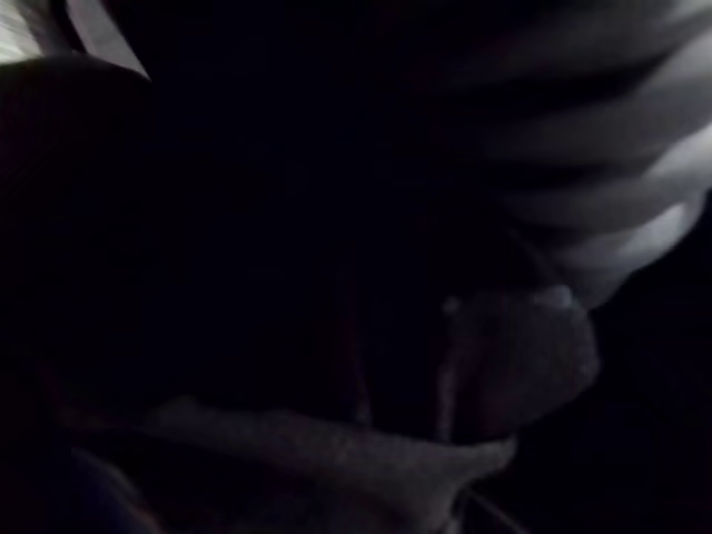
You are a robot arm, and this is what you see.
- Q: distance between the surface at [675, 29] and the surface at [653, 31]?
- Somewhere around 0.4 centimetres.
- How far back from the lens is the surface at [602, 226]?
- Estimated at 5.8 centimetres.
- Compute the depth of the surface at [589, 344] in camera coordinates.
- The surface at [589, 344] sits about 6.3 centimetres away.
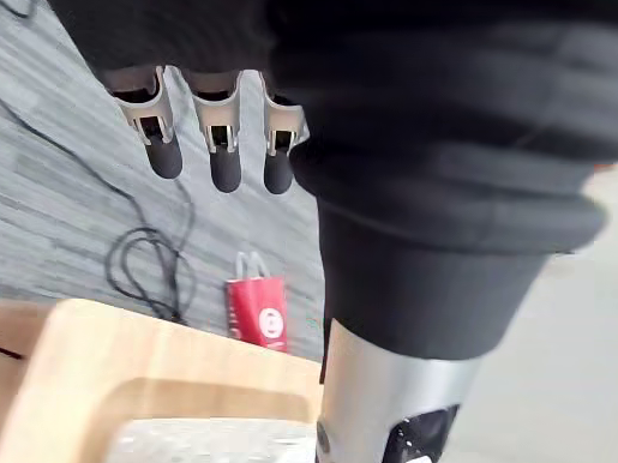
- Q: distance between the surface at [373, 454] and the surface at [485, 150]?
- Somewhere around 7.2 centimetres.
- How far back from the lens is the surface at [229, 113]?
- Estimated at 14.4 centimetres.
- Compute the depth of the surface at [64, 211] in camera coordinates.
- The surface at [64, 211] sits about 57.2 centimetres away.
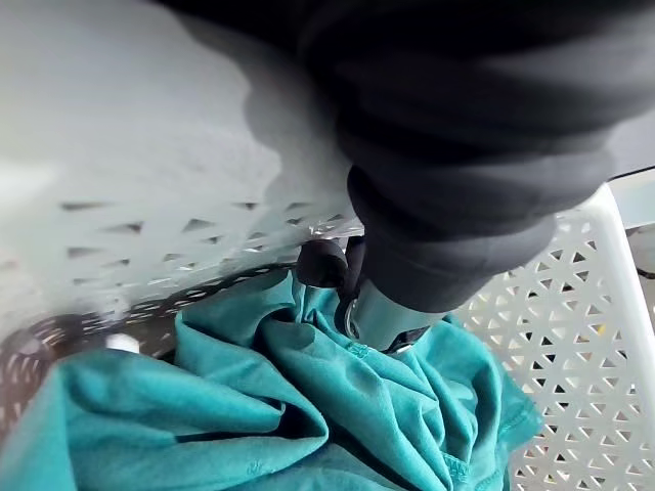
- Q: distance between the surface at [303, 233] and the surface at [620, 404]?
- Somewhere around 18.6 centimetres.
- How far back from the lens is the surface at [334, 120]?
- Estimated at 5.9 centimetres.
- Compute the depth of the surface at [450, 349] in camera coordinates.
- The surface at [450, 349] sits about 17.6 centimetres away.
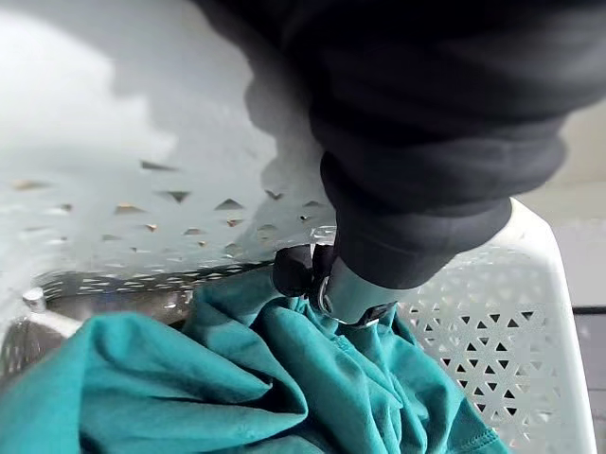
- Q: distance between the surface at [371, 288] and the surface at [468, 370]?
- Somewhere around 17.4 centimetres.
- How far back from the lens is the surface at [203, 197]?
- Estimated at 7.1 centimetres.
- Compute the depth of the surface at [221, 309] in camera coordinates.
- The surface at [221, 309] sits about 12.2 centimetres away.
